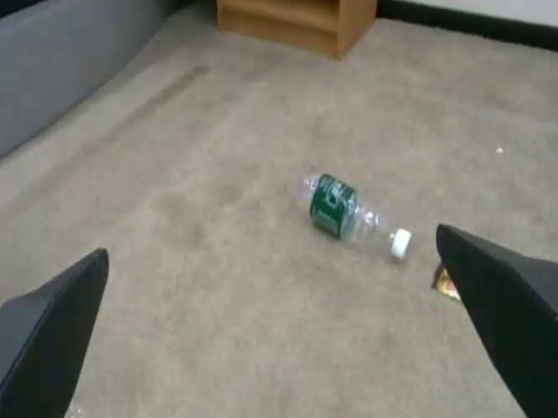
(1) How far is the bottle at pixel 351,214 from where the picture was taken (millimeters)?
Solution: 634 mm
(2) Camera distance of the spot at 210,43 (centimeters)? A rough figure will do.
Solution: 120 cm
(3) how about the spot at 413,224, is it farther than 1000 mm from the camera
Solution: no
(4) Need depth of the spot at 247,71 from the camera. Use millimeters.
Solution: 1068 mm
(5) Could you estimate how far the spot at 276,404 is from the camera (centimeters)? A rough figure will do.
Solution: 47 cm
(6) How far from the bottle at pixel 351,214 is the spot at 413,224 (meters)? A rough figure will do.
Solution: 0.12 m
